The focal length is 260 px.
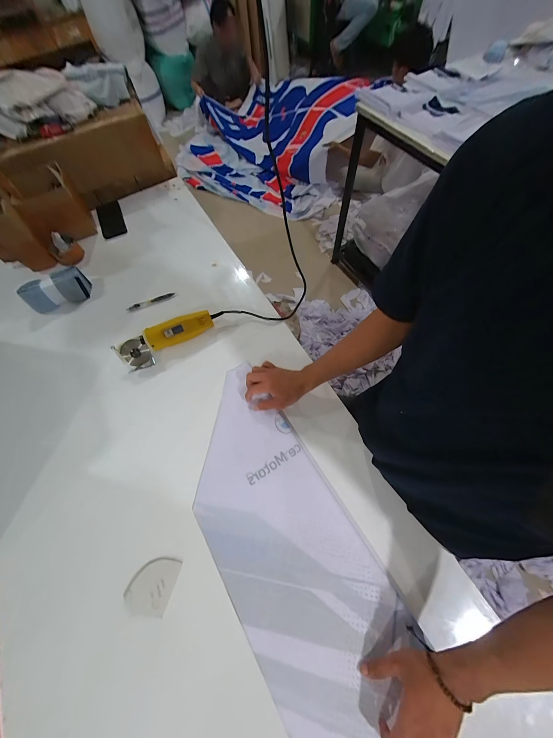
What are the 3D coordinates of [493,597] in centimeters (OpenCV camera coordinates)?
(83.0, 87.1, 100.9)

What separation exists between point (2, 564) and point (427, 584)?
786 millimetres

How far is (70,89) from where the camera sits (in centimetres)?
86.9

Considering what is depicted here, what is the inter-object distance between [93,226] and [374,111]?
3.602 feet

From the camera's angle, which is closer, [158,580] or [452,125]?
[158,580]

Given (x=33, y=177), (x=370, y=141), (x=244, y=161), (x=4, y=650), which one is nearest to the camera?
(x=4, y=650)

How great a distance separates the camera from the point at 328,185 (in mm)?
1920

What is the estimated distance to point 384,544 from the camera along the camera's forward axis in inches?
18.92

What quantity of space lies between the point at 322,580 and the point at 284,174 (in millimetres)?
2393

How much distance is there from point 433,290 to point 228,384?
0.460m

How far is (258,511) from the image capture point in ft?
1.707

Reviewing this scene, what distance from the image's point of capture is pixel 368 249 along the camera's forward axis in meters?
1.538

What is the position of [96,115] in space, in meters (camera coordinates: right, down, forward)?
(-0.596, -0.841, 0.869)

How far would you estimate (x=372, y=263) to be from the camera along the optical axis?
1.512 m

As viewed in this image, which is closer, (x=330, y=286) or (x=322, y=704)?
(x=322, y=704)

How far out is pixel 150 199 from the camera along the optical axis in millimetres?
912

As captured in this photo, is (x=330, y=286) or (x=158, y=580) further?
(x=330, y=286)

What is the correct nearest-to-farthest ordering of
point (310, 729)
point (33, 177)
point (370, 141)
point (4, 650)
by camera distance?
point (310, 729) → point (4, 650) → point (33, 177) → point (370, 141)

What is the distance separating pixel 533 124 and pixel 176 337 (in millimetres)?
646

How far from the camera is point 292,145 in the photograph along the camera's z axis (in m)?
1.974

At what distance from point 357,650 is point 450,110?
160.2 centimetres

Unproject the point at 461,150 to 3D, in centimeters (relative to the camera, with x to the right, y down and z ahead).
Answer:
(15.9, -18.8, 22.5)

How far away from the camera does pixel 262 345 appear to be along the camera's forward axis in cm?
67.5
